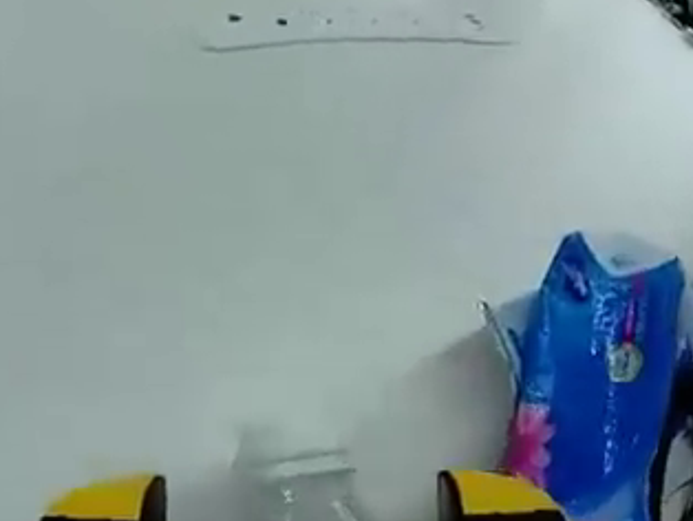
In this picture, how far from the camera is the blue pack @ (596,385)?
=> 156 millimetres.
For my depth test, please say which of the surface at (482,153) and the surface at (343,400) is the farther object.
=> The surface at (482,153).
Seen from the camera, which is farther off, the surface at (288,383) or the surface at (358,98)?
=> The surface at (358,98).
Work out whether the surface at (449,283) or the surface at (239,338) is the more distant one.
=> The surface at (449,283).
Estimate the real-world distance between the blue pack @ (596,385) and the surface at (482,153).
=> 165 millimetres.
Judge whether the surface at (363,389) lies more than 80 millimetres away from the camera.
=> Yep.
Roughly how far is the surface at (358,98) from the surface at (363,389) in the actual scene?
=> 178 millimetres.
